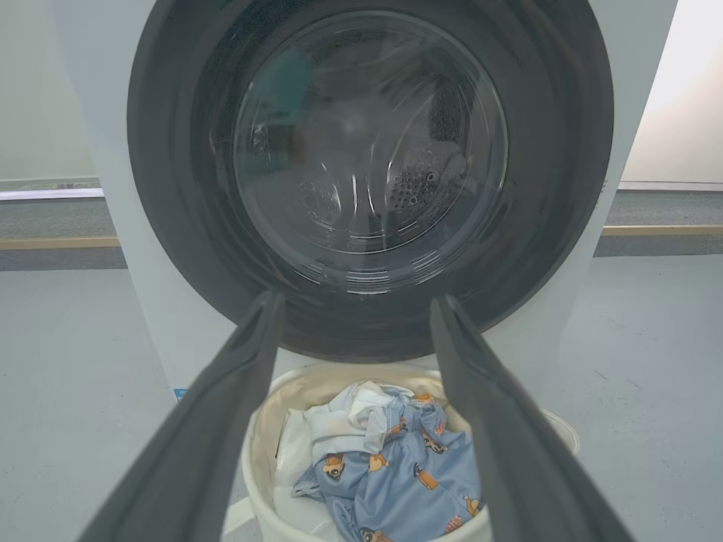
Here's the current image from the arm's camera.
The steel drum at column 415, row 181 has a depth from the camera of 44.2 cm.
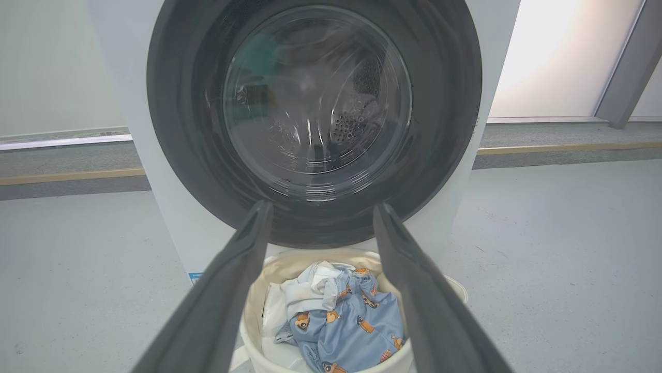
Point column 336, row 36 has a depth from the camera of 36.2 cm.
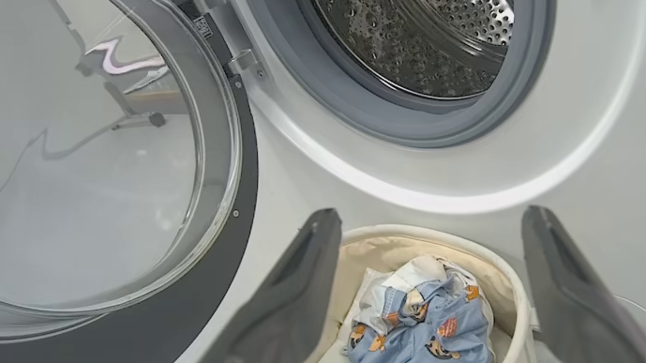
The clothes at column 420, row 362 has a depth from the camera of 41.1 cm.
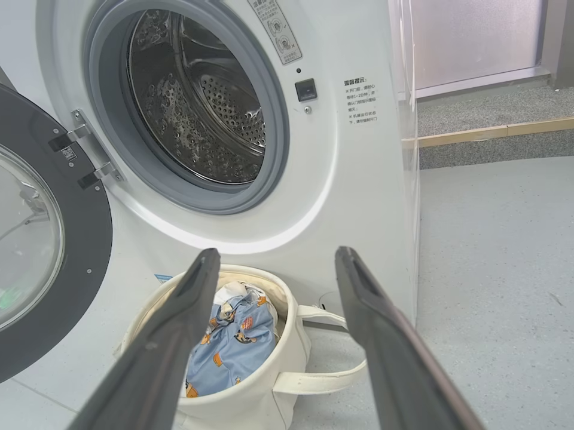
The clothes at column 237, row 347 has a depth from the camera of 41.5 cm.
